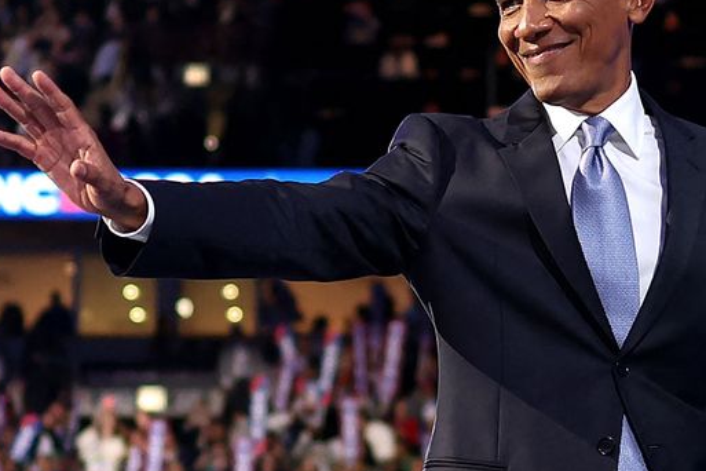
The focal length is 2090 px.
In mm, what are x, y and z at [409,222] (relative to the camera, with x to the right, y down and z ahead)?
(70, -16, 2622)

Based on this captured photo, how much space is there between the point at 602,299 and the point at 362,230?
0.31 metres

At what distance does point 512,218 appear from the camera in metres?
2.62

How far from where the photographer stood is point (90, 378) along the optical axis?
767 inches

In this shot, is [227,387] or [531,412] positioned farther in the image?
[227,387]

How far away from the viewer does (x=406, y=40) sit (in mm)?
19914

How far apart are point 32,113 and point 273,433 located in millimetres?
13594

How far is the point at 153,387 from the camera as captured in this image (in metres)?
19.2

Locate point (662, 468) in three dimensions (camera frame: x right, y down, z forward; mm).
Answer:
(372, 280, 2529)

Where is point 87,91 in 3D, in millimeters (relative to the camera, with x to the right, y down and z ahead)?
(-2452, -1328, 19282)

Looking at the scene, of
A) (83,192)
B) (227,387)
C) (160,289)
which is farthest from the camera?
(160,289)

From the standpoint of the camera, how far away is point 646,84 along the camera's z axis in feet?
56.8

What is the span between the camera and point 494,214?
263 cm

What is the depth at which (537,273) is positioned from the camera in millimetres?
2595

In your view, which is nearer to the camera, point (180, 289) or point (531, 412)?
point (531, 412)

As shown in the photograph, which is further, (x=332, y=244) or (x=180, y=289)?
(x=180, y=289)

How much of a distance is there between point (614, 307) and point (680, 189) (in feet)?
0.66

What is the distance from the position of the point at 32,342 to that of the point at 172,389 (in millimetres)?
1670

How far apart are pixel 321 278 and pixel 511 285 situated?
0.77 feet

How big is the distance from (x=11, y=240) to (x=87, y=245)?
81 cm

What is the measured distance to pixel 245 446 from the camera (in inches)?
615

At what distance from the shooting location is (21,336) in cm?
1827

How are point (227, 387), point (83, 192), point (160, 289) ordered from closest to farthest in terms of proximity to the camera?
point (83, 192), point (227, 387), point (160, 289)
